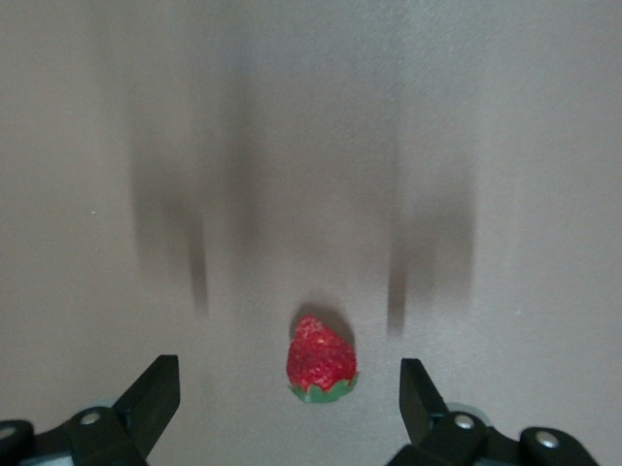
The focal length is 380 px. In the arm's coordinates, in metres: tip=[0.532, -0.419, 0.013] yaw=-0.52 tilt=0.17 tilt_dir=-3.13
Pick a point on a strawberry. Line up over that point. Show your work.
Strawberry: pixel (322, 358)
Where the gripper would land: (290, 379)
Offset right in the image ≈ 0.015 m
Offset up in the image ≈ 0.013 m
Image right, in the arm's axes = (cos(yaw), sin(yaw)) = (cos(-0.52), sin(-0.52)) = (0.868, -0.497)
Image up, in the arm's axes = (-sin(yaw), cos(yaw)) = (0.497, 0.868)
Move = offset right × image right + offset up × image up = 0.015 × (0.868, -0.497) + 0.013 × (0.497, 0.868) = (0.019, 0.004) m
Goal = tip + move = (0.532, -0.419) + (0.019, 0.004) = (0.551, -0.415) m
Distance to move = √(0.019² + 0.004²) = 0.019 m
Lined up before moving (within 0.02 m)? 0.019 < 0.02, so yes
